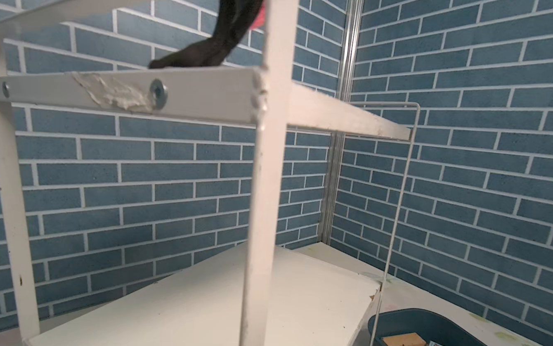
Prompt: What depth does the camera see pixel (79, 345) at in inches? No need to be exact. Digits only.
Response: 7

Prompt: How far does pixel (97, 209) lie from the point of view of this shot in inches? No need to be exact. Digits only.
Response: 20

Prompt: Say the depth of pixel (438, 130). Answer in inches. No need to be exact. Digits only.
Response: 28

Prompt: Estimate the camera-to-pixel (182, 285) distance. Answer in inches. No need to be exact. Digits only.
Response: 11

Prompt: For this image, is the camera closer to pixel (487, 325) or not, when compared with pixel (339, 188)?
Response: Yes

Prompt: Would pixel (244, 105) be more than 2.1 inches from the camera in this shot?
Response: Yes

